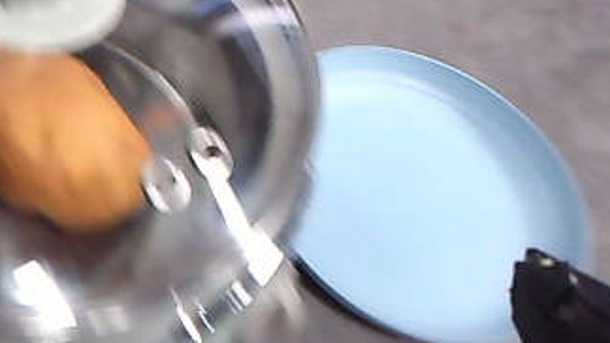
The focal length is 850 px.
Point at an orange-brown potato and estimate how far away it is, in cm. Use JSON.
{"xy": [42, 130], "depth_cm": 35.1}
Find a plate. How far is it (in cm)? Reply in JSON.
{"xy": [439, 183], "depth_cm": 51.7}
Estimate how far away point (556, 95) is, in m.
0.604
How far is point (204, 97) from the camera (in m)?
0.421
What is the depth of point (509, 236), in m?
0.502
